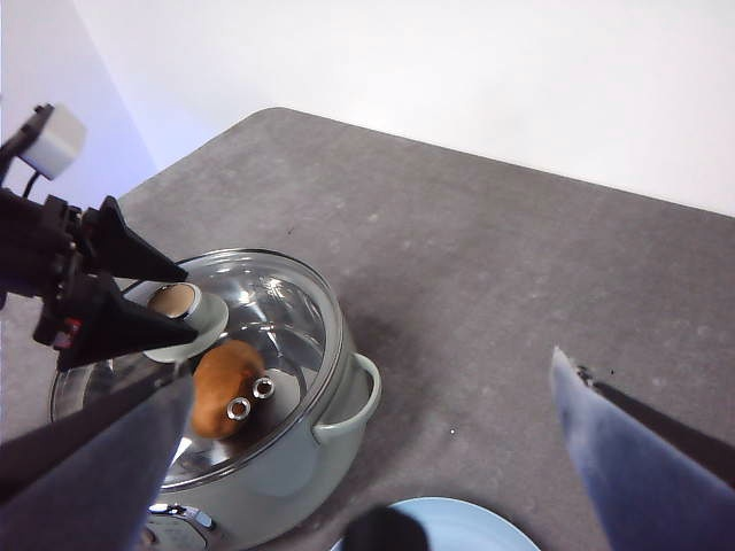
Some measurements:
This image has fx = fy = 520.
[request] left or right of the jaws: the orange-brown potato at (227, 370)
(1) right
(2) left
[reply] (2) left
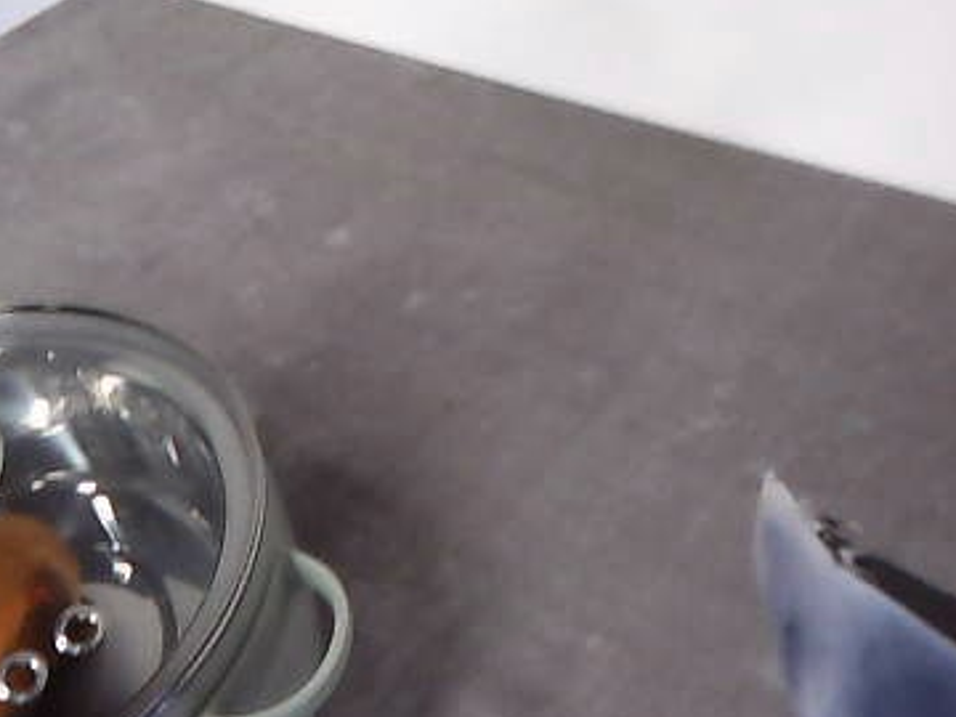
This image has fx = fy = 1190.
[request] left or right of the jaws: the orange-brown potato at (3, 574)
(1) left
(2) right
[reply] (1) left
